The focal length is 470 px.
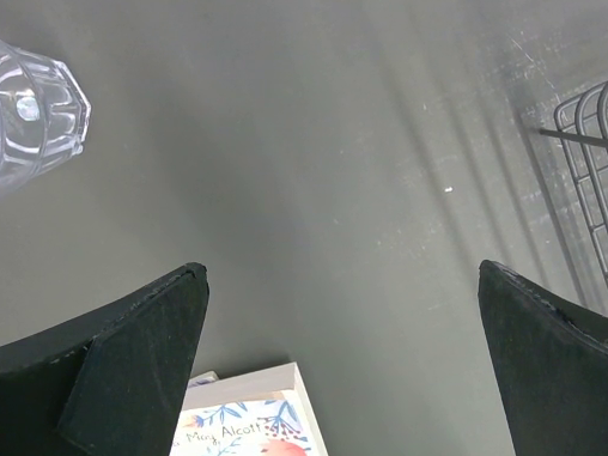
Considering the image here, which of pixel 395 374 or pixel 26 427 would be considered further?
pixel 395 374

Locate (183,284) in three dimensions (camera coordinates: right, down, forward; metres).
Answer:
(-0.033, 0.016, 0.133)

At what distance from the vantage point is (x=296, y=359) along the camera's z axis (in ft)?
0.974

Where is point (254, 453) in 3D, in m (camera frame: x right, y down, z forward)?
(-0.028, 0.130, 0.276)

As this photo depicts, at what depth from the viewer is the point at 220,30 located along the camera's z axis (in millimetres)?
249

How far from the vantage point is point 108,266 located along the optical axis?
11.27 inches

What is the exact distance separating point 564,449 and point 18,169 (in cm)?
24.5

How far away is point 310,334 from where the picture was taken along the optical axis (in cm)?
29.3

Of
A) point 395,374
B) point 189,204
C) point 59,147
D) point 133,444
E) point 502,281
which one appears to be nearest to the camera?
point 133,444

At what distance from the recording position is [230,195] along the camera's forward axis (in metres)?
0.272

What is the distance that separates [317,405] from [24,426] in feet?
0.835

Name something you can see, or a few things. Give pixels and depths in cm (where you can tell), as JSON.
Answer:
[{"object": "floral book", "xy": [253, 441], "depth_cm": 27.4}, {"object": "clear glass", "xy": [4, 117]}]

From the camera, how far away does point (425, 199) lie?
0.268 m

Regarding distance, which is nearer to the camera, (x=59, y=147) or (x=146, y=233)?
(x=59, y=147)

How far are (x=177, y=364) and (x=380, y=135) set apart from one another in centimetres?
17.6

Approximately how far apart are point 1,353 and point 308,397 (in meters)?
0.233

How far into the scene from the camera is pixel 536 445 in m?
0.102

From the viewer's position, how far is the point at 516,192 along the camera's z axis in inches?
10.42
